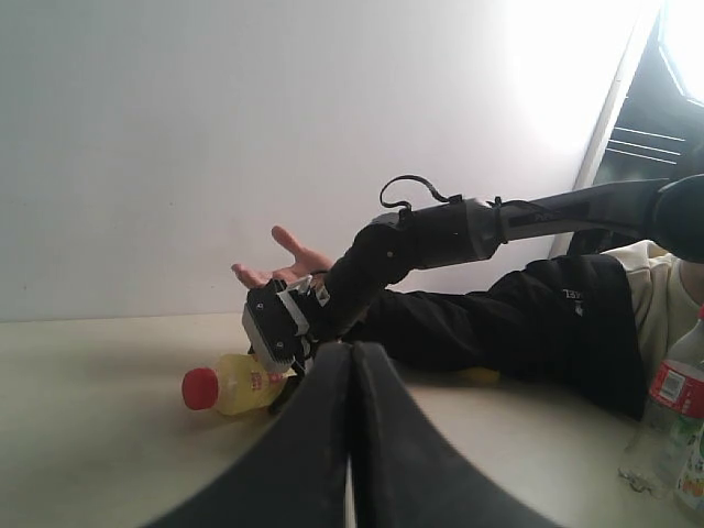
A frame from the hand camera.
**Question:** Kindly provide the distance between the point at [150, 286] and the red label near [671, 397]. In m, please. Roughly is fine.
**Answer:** 0.64

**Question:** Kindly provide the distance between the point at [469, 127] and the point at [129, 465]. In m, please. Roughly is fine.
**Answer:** 0.81

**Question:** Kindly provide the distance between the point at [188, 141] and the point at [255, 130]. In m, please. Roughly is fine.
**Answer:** 0.10

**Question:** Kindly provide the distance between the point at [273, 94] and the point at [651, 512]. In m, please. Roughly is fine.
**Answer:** 0.68

